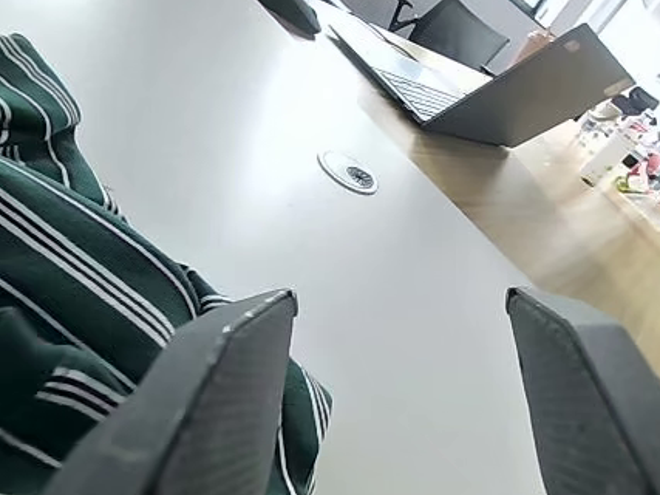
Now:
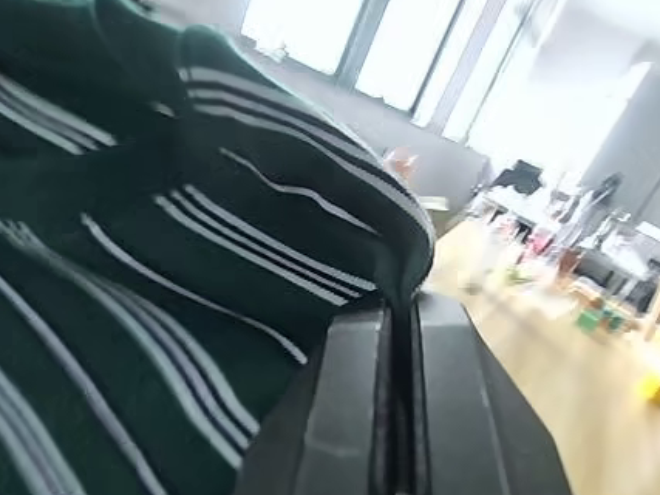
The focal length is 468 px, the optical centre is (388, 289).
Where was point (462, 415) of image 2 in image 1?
on the gripper
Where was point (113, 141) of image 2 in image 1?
out of view
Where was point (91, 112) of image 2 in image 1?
out of view
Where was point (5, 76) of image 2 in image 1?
out of view
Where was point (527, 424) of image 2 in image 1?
on the gripper
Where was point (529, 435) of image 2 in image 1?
on the gripper
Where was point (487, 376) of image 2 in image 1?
on the gripper
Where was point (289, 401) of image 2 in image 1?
on the gripper
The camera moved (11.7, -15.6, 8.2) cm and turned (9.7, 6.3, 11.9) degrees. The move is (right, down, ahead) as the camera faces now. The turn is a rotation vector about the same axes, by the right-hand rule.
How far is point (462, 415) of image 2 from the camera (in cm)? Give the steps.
Match in image 1: it moves with the camera, so can't triangulate
Depth: about 6.2 cm
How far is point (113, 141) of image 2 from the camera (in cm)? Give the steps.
Match in image 1: out of view, so can't triangulate
Depth: about 12.4 cm
